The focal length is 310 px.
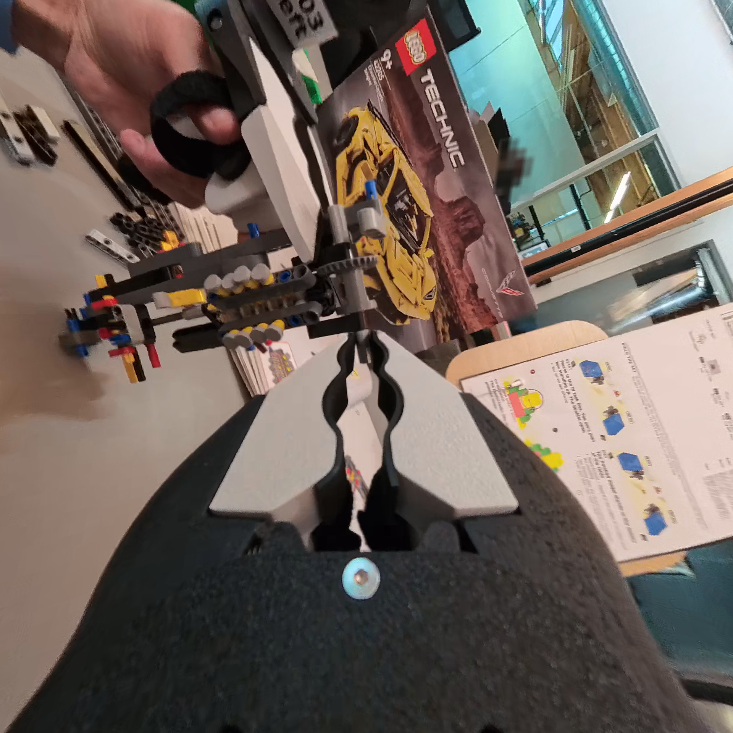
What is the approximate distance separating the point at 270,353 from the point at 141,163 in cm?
19.2

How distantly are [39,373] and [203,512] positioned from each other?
0.208 meters

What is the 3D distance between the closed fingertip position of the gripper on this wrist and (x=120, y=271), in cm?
22.3

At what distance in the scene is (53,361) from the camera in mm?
194

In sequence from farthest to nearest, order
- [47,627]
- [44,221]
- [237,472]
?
[44,221]
[47,627]
[237,472]

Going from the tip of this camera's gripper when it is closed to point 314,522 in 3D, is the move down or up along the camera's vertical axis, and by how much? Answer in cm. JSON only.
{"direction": "down", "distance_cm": 5.2}

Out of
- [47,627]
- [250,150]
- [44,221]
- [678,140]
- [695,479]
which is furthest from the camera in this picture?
[678,140]

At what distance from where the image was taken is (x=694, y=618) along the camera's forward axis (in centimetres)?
297.1

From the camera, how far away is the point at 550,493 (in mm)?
66

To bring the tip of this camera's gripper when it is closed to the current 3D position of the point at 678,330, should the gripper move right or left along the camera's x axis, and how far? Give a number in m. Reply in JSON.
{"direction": "right", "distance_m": 0.435}

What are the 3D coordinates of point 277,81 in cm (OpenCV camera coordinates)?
(-4.4, -14.1, 15.2)

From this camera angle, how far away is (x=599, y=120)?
322.4 centimetres

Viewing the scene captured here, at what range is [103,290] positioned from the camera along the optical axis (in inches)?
7.10

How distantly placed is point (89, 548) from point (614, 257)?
4.094 metres

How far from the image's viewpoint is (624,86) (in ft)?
10.064

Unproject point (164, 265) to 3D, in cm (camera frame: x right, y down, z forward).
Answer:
(-11.0, -5.5, 16.8)

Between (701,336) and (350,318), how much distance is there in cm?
55.2

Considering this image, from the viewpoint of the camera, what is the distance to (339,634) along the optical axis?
1.72 inches

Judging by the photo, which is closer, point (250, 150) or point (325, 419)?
point (325, 419)

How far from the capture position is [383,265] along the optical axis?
461 millimetres

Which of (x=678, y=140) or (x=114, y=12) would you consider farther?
(x=678, y=140)

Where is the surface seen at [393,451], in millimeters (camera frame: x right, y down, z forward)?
(7, 21, 76)

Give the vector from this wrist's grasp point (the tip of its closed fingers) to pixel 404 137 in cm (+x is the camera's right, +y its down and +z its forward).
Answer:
(5.1, -28.6, 25.2)

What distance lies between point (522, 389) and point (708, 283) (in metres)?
3.903

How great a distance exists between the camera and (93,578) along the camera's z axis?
0.179 meters

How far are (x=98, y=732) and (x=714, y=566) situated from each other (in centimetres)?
476.8

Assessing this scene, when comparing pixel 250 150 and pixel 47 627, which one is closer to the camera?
pixel 250 150
